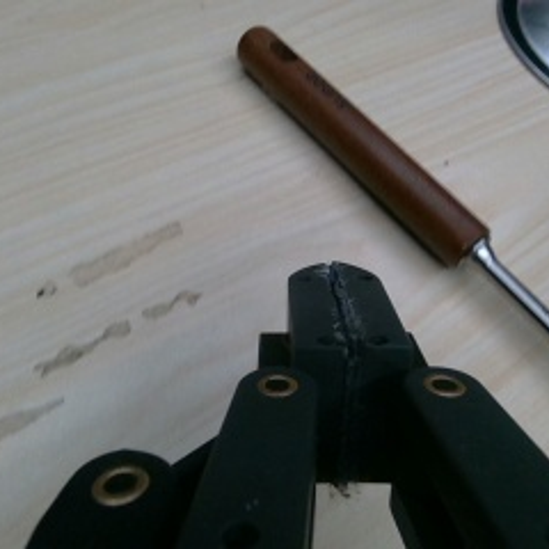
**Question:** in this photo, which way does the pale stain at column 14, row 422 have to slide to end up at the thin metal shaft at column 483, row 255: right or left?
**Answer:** right

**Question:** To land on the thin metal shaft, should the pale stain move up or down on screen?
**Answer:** up

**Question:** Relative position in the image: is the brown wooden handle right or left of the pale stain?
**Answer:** right

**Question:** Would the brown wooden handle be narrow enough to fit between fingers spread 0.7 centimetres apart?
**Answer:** no

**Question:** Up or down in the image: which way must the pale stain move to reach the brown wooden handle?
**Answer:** up

